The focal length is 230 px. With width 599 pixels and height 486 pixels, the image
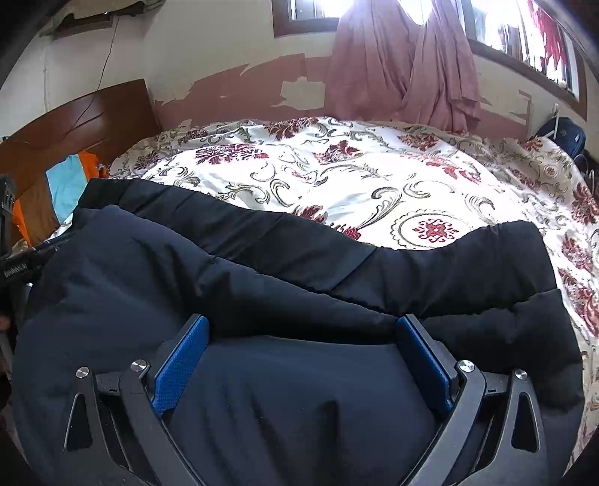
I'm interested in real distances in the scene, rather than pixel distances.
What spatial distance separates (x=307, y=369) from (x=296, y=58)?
1149mm

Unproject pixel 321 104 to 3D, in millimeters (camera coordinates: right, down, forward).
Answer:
(91, -676, 886)

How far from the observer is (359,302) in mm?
110

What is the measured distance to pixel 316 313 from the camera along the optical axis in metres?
0.105

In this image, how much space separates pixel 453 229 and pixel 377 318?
13.9cm

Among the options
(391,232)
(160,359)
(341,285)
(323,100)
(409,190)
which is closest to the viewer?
(160,359)

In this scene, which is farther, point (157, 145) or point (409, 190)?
point (157, 145)

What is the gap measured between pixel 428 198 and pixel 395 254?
0.143 m

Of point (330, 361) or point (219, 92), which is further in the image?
point (219, 92)

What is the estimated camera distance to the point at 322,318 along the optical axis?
0.341 feet

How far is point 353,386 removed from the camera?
78 millimetres

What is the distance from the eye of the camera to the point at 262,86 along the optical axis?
889 mm

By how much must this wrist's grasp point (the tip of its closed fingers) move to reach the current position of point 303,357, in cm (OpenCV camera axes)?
(0.0, 0.9, -3.4)

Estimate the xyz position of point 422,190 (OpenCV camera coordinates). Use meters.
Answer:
(0.139, -0.072, 0.230)

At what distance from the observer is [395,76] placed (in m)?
0.663

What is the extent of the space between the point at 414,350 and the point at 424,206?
0.175 meters

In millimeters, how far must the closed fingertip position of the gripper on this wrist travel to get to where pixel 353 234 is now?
122

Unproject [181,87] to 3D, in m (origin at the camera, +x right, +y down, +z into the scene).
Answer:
(-0.699, -0.967, 0.946)

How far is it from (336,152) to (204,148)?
0.330 m

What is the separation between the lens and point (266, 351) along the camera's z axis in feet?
0.326

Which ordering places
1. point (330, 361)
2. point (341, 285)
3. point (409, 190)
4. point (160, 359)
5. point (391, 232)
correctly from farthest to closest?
point (409, 190)
point (391, 232)
point (341, 285)
point (330, 361)
point (160, 359)

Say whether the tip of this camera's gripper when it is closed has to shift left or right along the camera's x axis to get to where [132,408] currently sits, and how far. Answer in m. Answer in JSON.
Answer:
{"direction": "left", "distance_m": 0.048}

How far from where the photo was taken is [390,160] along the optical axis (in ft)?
1.017

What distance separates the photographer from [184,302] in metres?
0.113

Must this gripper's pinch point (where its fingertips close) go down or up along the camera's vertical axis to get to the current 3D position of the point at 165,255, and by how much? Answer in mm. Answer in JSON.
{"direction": "up", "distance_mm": 36}

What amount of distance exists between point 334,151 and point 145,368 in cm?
60.1

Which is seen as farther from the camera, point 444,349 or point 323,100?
point 323,100
